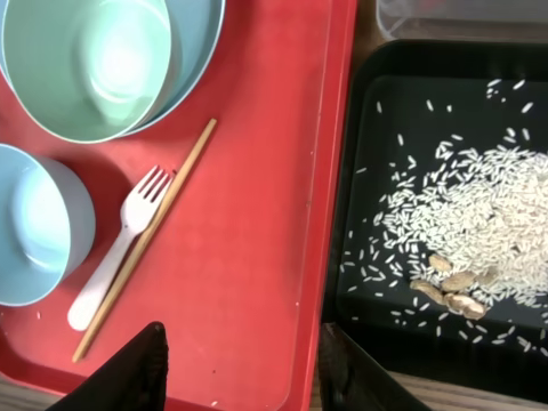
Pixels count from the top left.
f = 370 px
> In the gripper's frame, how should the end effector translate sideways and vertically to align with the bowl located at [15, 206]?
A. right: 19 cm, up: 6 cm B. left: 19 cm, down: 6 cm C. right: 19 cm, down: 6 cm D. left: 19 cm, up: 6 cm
B
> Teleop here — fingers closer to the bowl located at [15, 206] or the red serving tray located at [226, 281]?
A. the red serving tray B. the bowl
A
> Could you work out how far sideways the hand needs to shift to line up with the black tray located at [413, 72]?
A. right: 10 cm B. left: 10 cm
A
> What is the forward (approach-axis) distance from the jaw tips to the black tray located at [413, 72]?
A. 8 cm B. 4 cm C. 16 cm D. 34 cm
C
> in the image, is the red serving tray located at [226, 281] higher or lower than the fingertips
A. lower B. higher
B
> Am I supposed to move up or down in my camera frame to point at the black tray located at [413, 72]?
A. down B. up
B
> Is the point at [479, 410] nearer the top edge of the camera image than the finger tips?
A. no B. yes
A
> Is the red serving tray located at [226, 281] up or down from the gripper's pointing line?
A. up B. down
B
